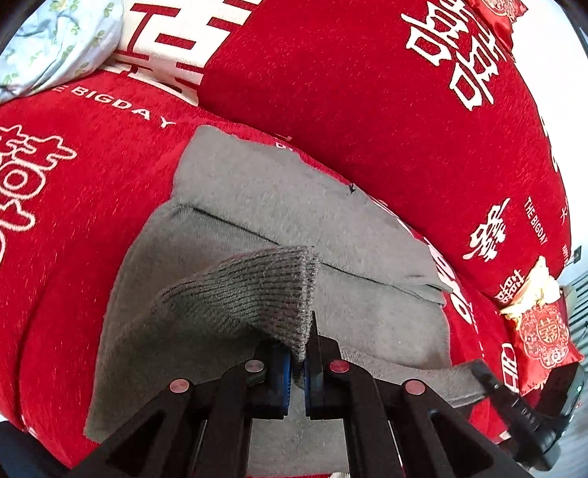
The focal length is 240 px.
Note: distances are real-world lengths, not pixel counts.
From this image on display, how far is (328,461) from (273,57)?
50.1 cm

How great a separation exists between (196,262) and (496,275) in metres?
0.842

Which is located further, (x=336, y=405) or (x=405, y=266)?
(x=405, y=266)

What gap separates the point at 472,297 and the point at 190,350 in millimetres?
765

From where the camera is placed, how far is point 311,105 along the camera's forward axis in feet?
1.166

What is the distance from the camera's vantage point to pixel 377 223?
0.378 m

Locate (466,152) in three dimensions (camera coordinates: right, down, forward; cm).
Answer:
(34.9, -18.4, 37.8)

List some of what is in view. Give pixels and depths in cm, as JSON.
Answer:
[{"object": "grey knit garment", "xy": [265, 208], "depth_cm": 24.7}]

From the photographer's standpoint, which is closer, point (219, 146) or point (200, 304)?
point (200, 304)

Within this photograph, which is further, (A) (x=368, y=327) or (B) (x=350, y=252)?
(B) (x=350, y=252)

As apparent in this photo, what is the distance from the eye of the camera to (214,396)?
66mm

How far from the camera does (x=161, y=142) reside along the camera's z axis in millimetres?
268

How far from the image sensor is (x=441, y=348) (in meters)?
0.274

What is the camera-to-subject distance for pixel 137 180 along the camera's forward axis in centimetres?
20.9

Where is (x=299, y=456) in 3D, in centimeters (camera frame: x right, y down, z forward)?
(0.3, 15.2, 11.9)

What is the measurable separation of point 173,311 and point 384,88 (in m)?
0.421

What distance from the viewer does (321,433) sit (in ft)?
0.437

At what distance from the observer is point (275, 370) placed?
0.080 meters
